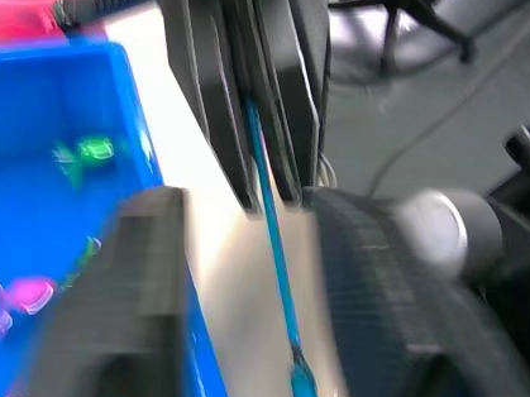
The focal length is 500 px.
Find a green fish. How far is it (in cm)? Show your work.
Location: (94, 152)
Edges: (61, 168), (109, 138)
Size in the image = sqrt((109 - 61)**2 + (168 - 138)**2) = 57 px
Physical size ~ 3.5 cm
Distance = focal length * physical size / size in the image = 500 * 3.5 / 57 = 30.7 cm
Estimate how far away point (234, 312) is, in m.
0.271
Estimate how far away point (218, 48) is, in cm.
10.6
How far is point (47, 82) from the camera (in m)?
0.281
